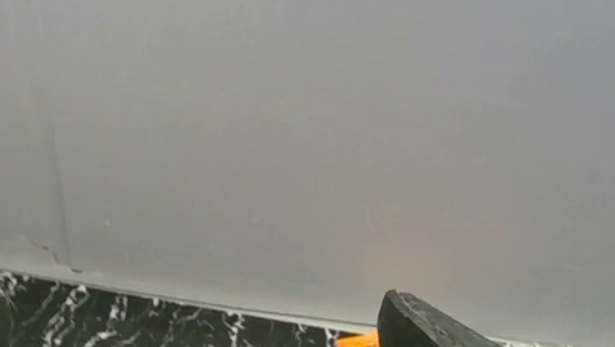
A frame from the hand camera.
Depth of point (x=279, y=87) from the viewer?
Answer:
I'd estimate 710 millimetres.
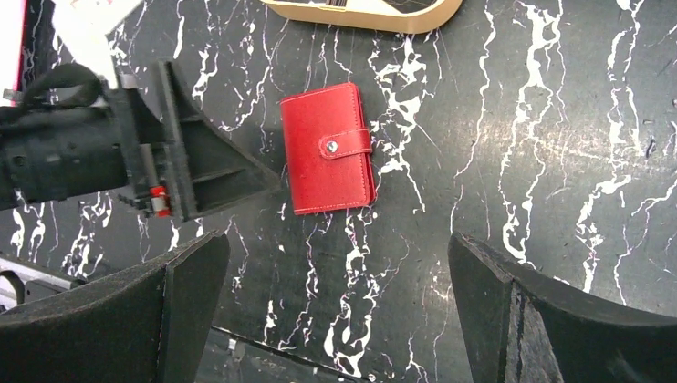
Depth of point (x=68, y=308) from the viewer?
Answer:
I'd estimate 77 millimetres.
